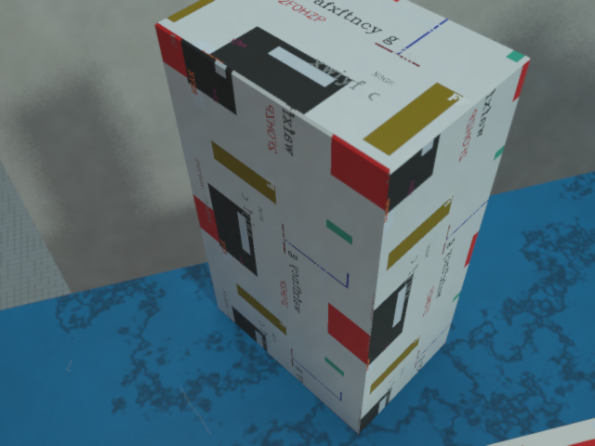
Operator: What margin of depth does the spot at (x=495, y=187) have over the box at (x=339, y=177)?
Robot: Around 64 cm.
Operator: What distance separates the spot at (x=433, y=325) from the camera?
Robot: Around 27 cm.
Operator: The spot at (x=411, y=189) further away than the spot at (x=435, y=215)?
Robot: No.
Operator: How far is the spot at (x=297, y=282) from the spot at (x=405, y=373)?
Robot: Around 8 cm.
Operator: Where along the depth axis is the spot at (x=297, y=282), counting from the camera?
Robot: Around 23 cm.
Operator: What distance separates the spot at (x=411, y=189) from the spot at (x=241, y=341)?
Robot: Around 17 cm.
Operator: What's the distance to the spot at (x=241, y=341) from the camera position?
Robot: Around 31 cm.
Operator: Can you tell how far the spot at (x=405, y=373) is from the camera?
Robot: Around 28 cm.
